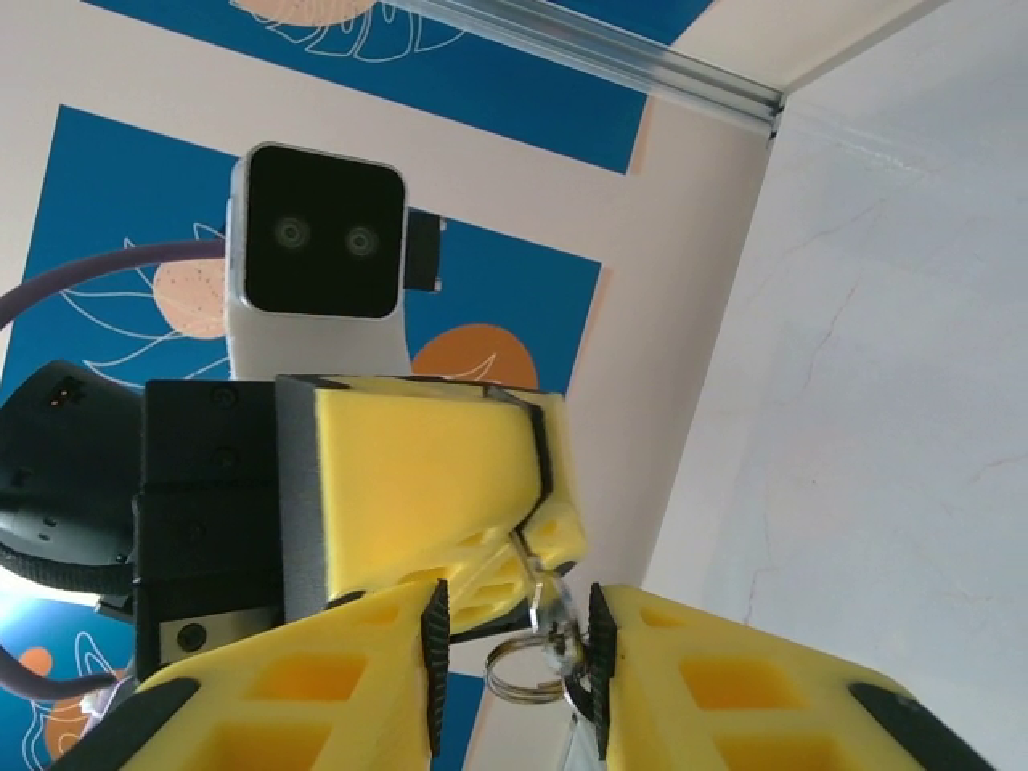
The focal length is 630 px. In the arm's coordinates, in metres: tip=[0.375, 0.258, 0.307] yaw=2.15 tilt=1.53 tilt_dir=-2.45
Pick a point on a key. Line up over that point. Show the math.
Key: at (538, 582)
Where the gripper would land: (519, 611)
Offset right in the image ~ -0.007 m (measured parallel to the ground, though from here the point appears right of the landing spot)
Offset up in the image ~ 0.013 m
Image right, in the arm's axes = (cos(yaw), sin(yaw)) = (cos(2.15), sin(2.15)) = (-0.547, 0.837)
Image up, in the arm's axes = (-sin(yaw), cos(yaw)) = (-0.837, -0.547)
Move = offset right * image right + offset up * image up = -0.007 * (-0.547, 0.837) + 0.013 * (-0.837, -0.547) = (-0.007, -0.013) m
Target = tip + move = (0.375, 0.258) + (-0.007, -0.013) = (0.368, 0.245) m
Length of the move = sqrt((-0.007)**2 + (-0.013)**2) = 0.015 m
Already lined up (within 0.02 m)? 0.015 < 0.02, so yes
